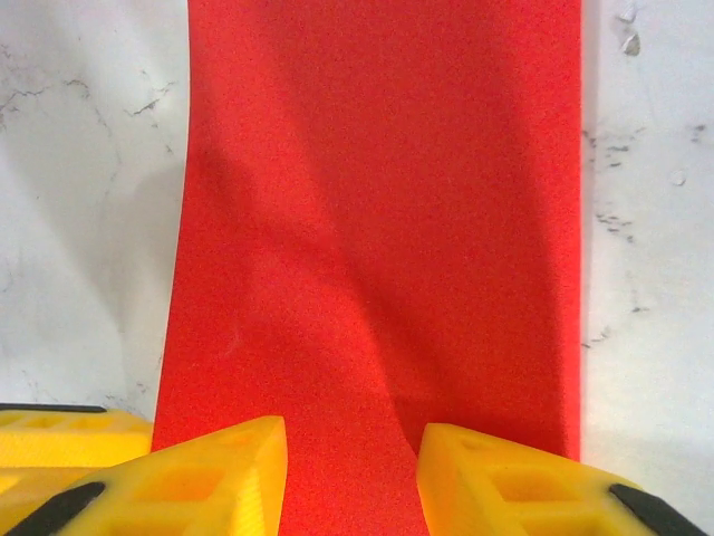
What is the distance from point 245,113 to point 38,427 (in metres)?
0.097

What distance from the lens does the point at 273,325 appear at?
111 millimetres

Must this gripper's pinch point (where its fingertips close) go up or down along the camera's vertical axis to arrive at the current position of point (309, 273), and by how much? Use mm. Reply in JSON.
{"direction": "up", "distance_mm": 36}

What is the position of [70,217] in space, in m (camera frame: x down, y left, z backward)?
(-0.020, 0.107, -0.164)

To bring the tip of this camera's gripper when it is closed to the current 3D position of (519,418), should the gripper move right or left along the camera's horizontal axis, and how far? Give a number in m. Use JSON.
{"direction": "right", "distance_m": 0.029}

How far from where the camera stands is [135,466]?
69mm

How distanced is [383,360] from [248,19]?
8.9 cm

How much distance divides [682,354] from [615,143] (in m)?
0.035

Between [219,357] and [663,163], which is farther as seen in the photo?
[219,357]

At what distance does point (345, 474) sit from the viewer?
10.2 cm

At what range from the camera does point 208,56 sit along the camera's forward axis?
0.117m

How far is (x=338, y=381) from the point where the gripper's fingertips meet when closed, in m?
0.014

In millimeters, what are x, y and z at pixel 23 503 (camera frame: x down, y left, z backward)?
(41, 58, -77)

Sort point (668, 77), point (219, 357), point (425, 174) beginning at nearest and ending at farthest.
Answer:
point (668, 77)
point (425, 174)
point (219, 357)

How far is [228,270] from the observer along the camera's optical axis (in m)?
0.118

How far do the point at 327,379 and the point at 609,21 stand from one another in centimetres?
8.7

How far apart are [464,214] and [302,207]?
39mm

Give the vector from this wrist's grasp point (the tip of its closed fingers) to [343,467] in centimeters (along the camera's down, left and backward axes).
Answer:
(1.0, 0.4, -0.9)

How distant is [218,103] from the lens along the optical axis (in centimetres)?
11.6

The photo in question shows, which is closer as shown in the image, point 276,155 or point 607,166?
point 607,166

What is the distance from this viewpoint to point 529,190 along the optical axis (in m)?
0.077

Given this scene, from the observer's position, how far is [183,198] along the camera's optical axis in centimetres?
12.6

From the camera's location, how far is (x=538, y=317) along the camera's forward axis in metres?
0.078

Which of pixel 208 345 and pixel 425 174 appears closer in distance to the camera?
pixel 425 174

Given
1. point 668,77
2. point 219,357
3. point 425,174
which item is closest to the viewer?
point 668,77

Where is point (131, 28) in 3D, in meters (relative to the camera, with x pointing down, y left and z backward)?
(-0.075, 0.070, -0.135)
